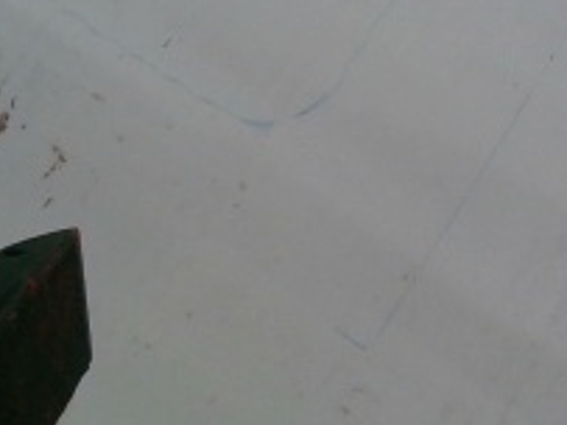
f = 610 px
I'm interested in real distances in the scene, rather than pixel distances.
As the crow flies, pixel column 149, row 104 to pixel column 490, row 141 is 145 millimeters.
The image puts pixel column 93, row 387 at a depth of 240 millimeters.
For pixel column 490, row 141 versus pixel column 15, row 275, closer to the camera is pixel column 15, row 275.
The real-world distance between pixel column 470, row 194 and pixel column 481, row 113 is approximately 35 millimeters.
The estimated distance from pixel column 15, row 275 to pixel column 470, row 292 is 192 millimeters.
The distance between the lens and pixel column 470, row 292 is 236 millimeters.
